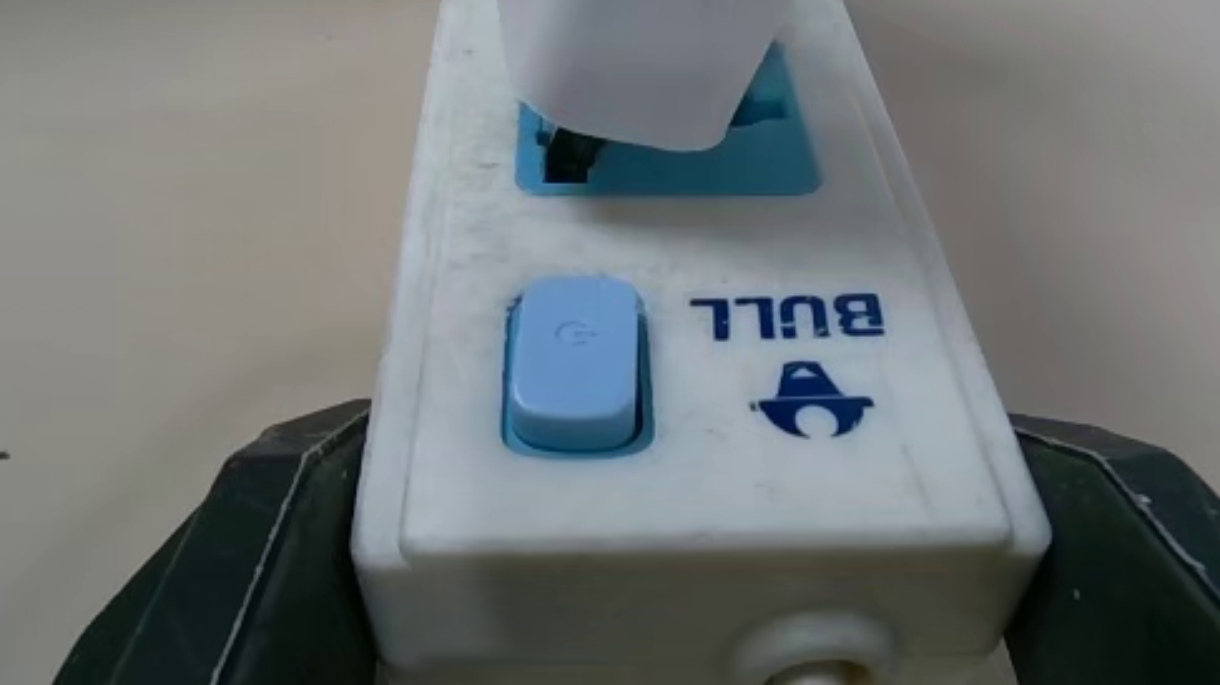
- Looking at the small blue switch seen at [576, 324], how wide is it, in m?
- 0.010m
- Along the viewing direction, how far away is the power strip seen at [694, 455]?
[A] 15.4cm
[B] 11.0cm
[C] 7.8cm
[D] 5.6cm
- C
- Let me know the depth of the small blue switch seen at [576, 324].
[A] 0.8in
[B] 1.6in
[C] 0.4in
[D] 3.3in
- D
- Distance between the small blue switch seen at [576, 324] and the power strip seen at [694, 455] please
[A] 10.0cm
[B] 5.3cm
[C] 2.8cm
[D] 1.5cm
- D
